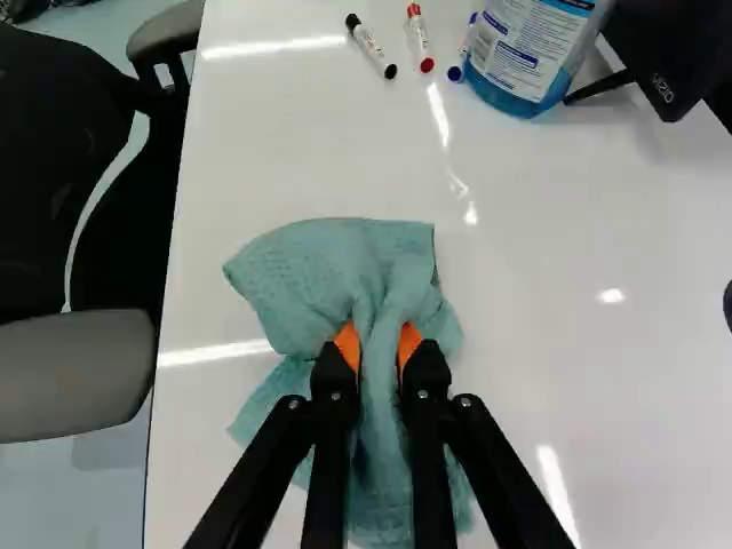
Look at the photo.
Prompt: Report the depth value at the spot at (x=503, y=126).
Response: 29.1 centimetres.

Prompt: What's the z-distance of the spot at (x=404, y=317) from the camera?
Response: 15.5 centimetres.

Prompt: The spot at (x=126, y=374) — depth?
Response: 20.7 centimetres.

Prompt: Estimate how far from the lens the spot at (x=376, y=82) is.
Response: 31.9 centimetres.

